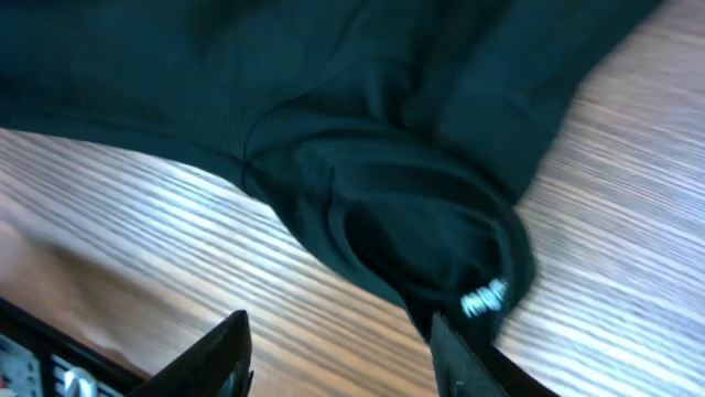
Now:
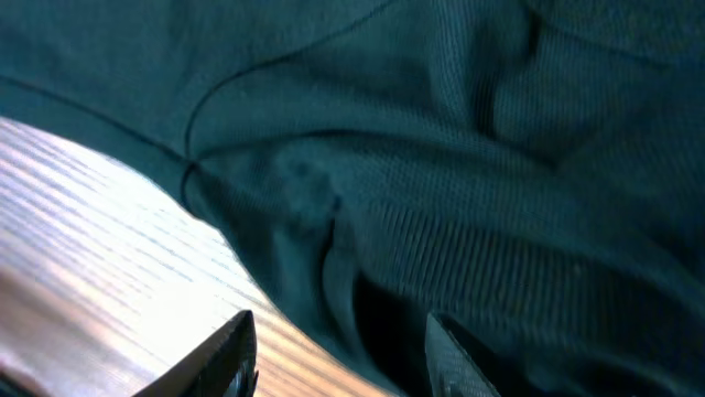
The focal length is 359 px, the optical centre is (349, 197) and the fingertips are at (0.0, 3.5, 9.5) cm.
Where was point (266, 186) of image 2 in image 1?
[291, 170]
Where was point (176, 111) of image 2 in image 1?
[238, 133]
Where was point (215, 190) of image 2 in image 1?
[262, 177]
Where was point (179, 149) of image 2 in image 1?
[239, 155]
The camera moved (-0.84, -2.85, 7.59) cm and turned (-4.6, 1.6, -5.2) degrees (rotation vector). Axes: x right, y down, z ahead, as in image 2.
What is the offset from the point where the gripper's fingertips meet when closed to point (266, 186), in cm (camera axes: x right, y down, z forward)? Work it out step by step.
In image 1: (291, 170)
Lens distortion: small
Corrected for the turn = (291, 170) rotated by (4.6, -1.6, 5.2) degrees = (284, 135)
Parallax in y = 135 - 186 = -51 px
Pixels from centre = 135 - 197 = -62 px
Depth = (focal length * move down - pixels from centre * move ahead) / parallax = (359 * (-2.85) - (-62) * 7.59) / (-51) = (-1023.15 - (-470.58)) / (-51) = -552.57 / (-51) = 10.8 cm
Right of the camera = (x - centre x) * depth / focal length = (266 - 349) * 10.8 / 359 = -2.5 cm
Down from the camera = (y - centre y) * depth / focal length = (186 - 197) * 10.8 / 359 = -0.3 cm
Offset = (right, down, depth) - fingertips = (-2.5, -0.3, 10.8) - (0.0, 3.5, 9.5) = (-2.5, -3.8, 1.3) cm
If I closed now, would that point be between the fingertips? no
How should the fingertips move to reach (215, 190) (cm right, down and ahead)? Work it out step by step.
In image 1: (262, 177)
Lens distortion: small
Corrected for the turn = (262, 177) rotated by (4.6, -1.6, 5.2) degrees = (254, 139)
Parallax in y = 139 - 190 = -51 px
Pixels from centre = 139 - 197 = -58 px
Depth = (focal length * move down - pixels from centre * move ahead) / parallax = (359 * (-2.85) - (-58) * 7.59) / (-51) = (-1023.15 - (-440.22)) / (-51) = -582.93 / (-51) = 11.4 cm
Right of the camera = (x - centre x) * depth / focal length = (215 - 349) * 11.4 / 359 = -4.3 cm
Down from the camera = (y - centre y) * depth / focal length = (190 - 197) * 11.4 / 359 = -0.2 cm
Offset = (right, down, depth) - fingertips = (-4.3, -0.2, 11.4) - (0.0, 3.5, 9.5) = (-4.3, -3.7, 1.9) cm
If I closed now, would that point be between the fingertips? no
